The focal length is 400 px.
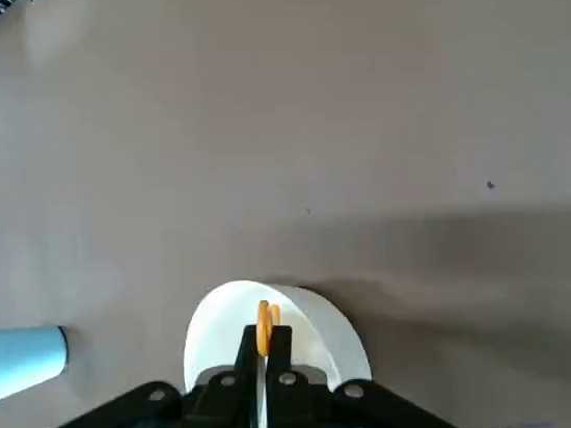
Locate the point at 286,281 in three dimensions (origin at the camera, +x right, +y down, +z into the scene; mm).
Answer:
(0, 43, 259)

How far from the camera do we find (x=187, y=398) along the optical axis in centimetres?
11.1

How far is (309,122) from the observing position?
0.243m

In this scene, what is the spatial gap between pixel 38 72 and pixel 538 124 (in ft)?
1.812

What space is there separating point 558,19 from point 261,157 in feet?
0.570

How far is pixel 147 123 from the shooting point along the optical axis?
1.157 feet

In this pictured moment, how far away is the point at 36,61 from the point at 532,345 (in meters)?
0.592

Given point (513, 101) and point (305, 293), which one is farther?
point (305, 293)

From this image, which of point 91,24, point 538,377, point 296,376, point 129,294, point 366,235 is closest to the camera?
point 296,376

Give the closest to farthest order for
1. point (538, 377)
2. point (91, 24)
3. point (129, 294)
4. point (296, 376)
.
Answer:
point (296, 376) < point (538, 377) < point (129, 294) < point (91, 24)

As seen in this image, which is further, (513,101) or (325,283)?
(325,283)

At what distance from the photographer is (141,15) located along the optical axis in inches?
13.95

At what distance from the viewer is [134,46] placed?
36.3 cm

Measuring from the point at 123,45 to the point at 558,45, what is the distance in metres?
0.352

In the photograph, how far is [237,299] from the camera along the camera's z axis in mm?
236

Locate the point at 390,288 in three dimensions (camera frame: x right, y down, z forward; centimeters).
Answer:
(5.6, 3.9, 21.3)

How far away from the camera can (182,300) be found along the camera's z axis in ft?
1.077

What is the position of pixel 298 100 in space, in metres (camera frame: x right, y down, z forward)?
(0.008, -0.071, 0.248)

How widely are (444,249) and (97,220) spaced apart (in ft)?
1.149

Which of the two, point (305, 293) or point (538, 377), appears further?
point (305, 293)

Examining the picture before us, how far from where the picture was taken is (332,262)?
0.236 meters

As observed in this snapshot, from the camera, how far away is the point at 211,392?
105 mm

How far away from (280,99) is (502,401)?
20.3 centimetres
